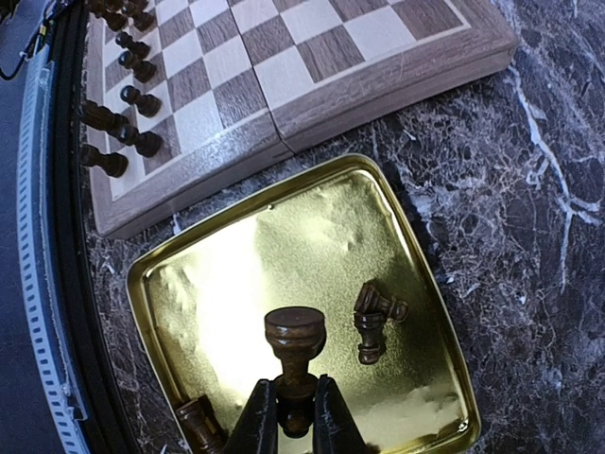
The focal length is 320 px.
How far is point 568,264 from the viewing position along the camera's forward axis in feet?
0.443

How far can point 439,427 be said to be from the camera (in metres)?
0.144

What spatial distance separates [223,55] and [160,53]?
2.33 inches

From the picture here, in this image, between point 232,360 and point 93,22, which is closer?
point 232,360

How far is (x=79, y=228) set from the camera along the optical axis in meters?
0.236

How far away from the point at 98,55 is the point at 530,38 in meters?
0.341

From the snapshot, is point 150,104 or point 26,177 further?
point 26,177

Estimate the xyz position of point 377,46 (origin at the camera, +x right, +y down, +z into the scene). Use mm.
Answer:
(44, -95, 148)

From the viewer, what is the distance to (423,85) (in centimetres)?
14.7

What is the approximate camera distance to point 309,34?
0.162 metres

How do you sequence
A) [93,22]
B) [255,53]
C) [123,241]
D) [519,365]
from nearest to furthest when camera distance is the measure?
[519,365]
[255,53]
[123,241]
[93,22]

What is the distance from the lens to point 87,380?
0.219 m

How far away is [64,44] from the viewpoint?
11.57 inches

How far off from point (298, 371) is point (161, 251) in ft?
0.480

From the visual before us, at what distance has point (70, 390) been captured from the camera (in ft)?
0.719

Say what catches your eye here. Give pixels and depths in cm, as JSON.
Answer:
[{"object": "gold tray", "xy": [236, 273], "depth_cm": 18.6}, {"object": "board", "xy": [312, 57], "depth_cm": 16.0}]

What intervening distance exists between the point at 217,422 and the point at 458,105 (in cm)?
24.4

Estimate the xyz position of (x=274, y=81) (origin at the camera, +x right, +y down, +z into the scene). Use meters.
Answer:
(-0.010, -0.080, 0.165)
